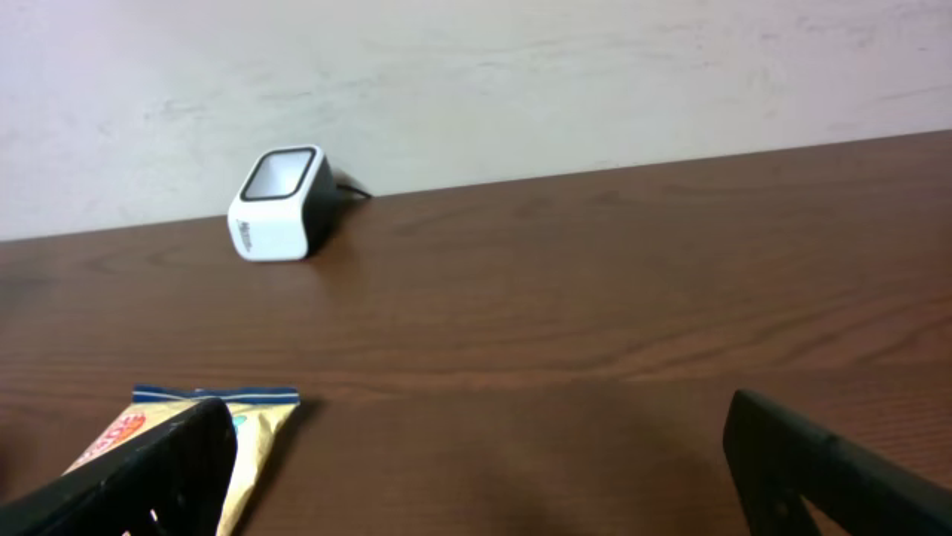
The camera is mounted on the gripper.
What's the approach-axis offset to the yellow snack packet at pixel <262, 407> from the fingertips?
The yellow snack packet at pixel <262, 407>: 16.5 centimetres.
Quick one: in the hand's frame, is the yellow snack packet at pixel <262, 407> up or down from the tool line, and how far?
It's 13.5 centimetres down.
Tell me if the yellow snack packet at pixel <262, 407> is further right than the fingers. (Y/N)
N
